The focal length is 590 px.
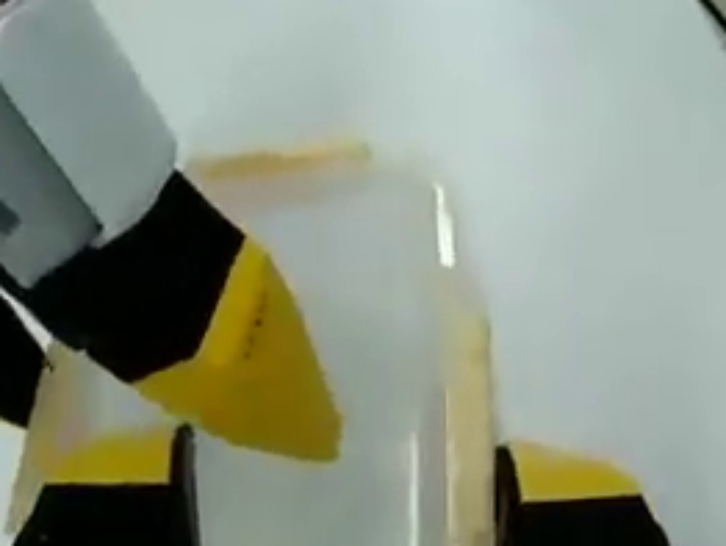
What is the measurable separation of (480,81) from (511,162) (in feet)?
0.171

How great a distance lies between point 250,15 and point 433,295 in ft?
0.749

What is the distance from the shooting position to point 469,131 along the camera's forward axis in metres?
0.250

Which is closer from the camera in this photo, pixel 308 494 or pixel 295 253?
pixel 308 494

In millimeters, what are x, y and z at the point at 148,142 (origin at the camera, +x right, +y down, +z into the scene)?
(-26, -15, 67)

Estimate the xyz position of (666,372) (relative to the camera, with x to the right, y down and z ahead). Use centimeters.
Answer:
(10.2, 3.7, 18.0)

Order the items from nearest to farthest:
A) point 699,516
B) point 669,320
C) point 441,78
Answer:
point 699,516, point 669,320, point 441,78

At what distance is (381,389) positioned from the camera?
199 millimetres

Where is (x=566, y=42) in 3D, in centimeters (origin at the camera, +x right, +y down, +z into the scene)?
(10.4, -11.1, 26.5)

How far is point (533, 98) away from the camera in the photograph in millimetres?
252

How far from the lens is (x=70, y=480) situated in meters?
0.089

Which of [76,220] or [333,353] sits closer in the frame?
[76,220]

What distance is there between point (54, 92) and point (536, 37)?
267mm

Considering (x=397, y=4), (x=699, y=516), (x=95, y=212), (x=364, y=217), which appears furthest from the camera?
(x=397, y=4)

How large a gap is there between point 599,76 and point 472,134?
7.1 cm

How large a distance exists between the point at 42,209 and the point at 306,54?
0.872 ft

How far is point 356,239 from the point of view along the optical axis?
231 millimetres

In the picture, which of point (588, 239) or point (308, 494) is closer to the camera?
point (308, 494)

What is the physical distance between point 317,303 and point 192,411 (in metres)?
0.130

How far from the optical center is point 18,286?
0.232 ft

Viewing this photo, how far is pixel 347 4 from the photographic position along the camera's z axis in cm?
31.9

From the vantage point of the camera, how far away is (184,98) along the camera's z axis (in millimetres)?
307

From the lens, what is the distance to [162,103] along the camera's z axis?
0.310 metres
